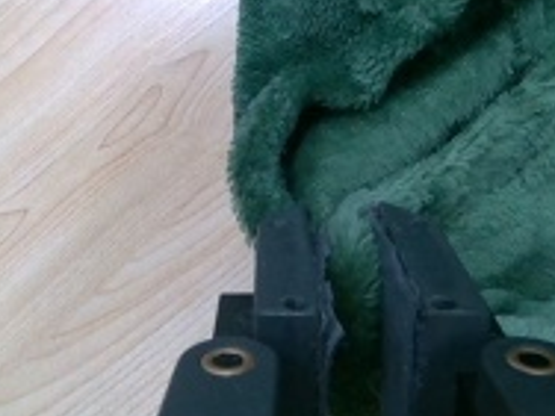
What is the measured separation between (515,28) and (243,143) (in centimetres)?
6.0

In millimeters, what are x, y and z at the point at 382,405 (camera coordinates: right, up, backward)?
(15, -28, -90)

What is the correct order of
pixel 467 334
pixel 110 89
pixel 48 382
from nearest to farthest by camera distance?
1. pixel 467 334
2. pixel 48 382
3. pixel 110 89

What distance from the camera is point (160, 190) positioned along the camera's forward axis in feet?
0.82

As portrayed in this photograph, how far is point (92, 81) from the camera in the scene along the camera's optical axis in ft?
0.92

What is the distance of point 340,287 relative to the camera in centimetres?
9.5

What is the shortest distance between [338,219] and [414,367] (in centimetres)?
2.8

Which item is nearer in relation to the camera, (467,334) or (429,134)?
(467,334)

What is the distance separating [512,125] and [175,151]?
0.17 meters

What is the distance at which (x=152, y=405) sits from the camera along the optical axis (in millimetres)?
211

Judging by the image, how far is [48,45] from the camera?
293 millimetres

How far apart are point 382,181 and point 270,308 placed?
0.04 m

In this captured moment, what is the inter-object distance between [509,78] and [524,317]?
47 millimetres

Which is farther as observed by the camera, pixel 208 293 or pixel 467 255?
pixel 208 293

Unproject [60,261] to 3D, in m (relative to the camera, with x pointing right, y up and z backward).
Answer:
(-0.082, -0.020, -0.241)

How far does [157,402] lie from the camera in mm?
211

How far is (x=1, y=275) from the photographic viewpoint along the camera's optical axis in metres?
0.24

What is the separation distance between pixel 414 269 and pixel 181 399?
3.5cm

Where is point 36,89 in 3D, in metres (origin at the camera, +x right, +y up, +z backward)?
(-0.105, 0.052, -0.282)

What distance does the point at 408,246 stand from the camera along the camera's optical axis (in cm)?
8.8

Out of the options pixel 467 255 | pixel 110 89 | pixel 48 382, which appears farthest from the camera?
pixel 110 89

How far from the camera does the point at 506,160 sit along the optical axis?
0.11 metres

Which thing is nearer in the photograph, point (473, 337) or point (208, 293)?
point (473, 337)
